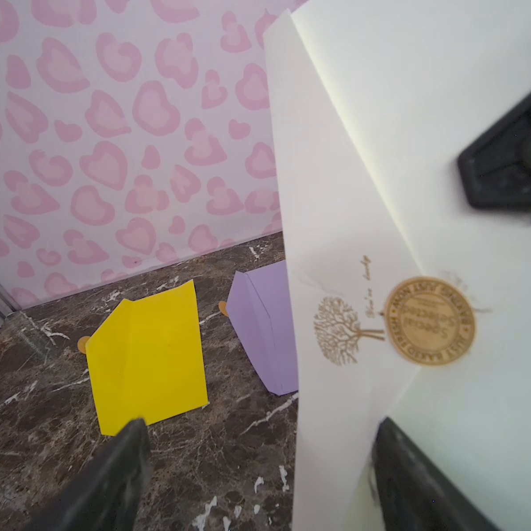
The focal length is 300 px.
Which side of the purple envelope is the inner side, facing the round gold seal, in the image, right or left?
right
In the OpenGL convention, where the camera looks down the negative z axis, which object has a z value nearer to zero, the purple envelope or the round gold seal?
the round gold seal
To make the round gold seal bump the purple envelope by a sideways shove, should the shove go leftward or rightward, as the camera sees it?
leftward
